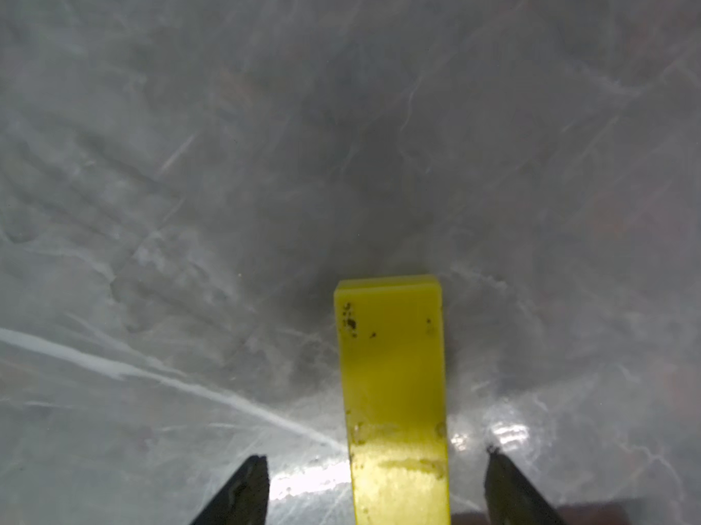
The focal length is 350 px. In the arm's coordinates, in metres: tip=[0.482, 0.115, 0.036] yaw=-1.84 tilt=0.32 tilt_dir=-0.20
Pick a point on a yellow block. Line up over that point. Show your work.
Yellow block: at (394, 405)
Spot straight below the gripper: (363, 465)
Offset right in the image ≈ 0.009 m
Offset up in the image ≈ 0.018 m
Image right, in the arm's axes = (cos(yaw), sin(yaw)) = (cos(-1.84), sin(-1.84)) = (-0.266, -0.964)
Image up, in the arm's axes = (-sin(yaw), cos(yaw)) = (0.964, -0.266)
Move = offset right * image right + offset up * image up = 0.009 * (-0.266, -0.964) + 0.018 * (0.964, -0.266) = (0.015, -0.013) m
Target = tip + move = (0.482, 0.115) + (0.015, -0.013) = (0.497, 0.102) m
Distance to move = sqrt(0.015^2 + (-0.013)^2) = 0.01985 m
Lined up already (within 0.02 m)? 0.01985 < 0.02, so yes
